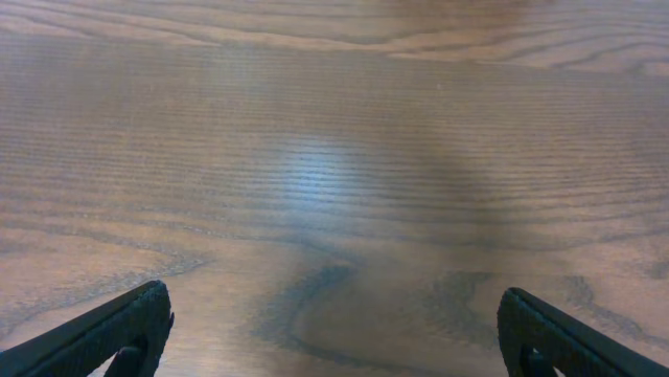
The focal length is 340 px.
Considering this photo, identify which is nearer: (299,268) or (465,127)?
(299,268)

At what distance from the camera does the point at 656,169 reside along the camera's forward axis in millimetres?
236

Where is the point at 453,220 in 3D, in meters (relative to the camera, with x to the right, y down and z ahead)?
(0.074, 0.020, 0.207)

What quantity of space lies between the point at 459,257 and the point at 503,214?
0.044m

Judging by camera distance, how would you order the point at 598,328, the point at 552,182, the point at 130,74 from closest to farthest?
the point at 598,328
the point at 552,182
the point at 130,74

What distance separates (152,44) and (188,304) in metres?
0.213

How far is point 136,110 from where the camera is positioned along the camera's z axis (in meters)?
0.237

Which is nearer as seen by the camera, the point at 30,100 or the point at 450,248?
the point at 450,248

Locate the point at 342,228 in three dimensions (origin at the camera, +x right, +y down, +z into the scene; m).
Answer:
(0.006, 0.025, 0.200)

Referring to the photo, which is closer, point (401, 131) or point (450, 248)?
point (450, 248)

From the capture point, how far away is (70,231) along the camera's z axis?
0.624 feet

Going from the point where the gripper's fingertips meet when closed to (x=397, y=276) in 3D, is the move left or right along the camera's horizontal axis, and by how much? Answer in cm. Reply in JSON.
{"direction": "right", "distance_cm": 3.7}

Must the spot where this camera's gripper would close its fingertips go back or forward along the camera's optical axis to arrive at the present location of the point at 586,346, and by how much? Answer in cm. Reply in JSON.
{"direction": "back", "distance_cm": 3.3}

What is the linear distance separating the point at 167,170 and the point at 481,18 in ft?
0.988

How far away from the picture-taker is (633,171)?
0.768 ft

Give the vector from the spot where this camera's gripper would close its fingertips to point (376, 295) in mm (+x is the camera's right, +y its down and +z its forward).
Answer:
(25, 23, 87)

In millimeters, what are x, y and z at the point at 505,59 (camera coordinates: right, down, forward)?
(148, -109, 287)

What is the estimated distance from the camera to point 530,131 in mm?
247

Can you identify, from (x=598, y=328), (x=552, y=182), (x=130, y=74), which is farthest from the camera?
(x=130, y=74)

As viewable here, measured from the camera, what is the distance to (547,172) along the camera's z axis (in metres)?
0.229

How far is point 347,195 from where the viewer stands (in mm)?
212

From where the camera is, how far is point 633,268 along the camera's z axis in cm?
19.8

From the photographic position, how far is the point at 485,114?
25.3cm

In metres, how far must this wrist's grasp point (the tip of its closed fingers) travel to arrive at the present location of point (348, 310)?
0.088

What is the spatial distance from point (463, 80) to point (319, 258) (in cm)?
18.6

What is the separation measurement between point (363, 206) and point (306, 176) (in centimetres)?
4.1

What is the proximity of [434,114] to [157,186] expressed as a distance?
0.640ft
